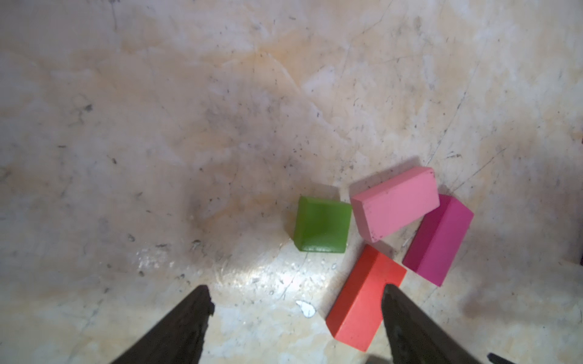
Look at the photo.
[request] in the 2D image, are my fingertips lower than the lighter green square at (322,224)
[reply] yes
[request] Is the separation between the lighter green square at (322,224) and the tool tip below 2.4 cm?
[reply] no
